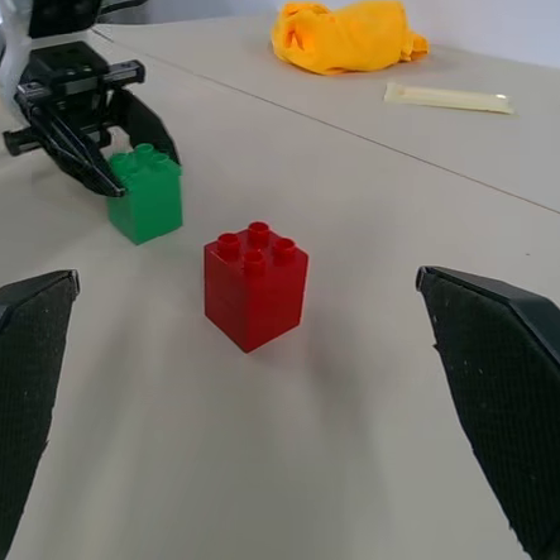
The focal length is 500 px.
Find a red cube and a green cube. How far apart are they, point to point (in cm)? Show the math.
Red cube: pixel (254, 269), depth ~ 20.1 cm
Green cube: pixel (148, 213), depth ~ 27.7 cm
Offset across the image ~ 6.2 cm
Depth offset = 27.7 - 20.1 = 7.6 cm
Total distance = sqrt(offset across the image**2 + depth offset**2) = sqrt(6.2**2 + 7.6**2) = 9.8 cm
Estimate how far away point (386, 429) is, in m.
0.180
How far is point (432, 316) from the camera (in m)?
0.100
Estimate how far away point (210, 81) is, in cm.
57.4
